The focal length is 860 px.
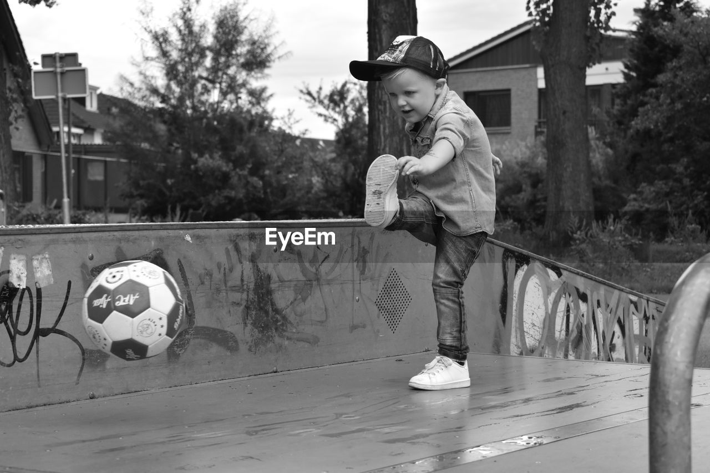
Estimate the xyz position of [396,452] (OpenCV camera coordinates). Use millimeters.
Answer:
(155, 799, 3195)

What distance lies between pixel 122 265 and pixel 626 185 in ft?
61.9

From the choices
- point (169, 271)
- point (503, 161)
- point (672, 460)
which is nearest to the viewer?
point (672, 460)

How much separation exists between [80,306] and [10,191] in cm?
1171

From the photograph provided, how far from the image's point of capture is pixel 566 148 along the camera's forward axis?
15102mm

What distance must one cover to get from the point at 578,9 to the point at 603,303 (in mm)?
8518

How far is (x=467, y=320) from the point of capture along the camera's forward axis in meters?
6.28

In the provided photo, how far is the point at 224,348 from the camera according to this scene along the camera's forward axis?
4941 mm

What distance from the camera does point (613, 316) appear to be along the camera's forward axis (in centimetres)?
827

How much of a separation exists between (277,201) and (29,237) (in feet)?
70.3

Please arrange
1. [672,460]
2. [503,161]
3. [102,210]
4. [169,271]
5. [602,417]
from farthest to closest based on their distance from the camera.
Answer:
1. [102,210]
2. [503,161]
3. [169,271]
4. [602,417]
5. [672,460]

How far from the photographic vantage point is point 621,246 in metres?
14.9

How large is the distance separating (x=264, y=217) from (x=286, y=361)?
20494 millimetres

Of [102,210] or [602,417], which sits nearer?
[602,417]

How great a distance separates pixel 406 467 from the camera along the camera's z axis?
2977 millimetres

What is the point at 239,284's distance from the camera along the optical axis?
200 inches

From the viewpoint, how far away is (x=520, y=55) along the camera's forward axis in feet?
120

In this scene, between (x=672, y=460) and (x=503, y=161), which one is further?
(x=503, y=161)

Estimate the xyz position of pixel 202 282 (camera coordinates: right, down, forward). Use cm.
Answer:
(-86, 26, 488)

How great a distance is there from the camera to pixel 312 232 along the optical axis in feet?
17.9

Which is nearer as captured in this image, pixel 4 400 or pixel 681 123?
pixel 4 400

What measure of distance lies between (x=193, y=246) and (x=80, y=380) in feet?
3.15

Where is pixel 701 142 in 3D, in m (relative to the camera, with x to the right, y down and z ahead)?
(7.57, -2.06, 18.86)
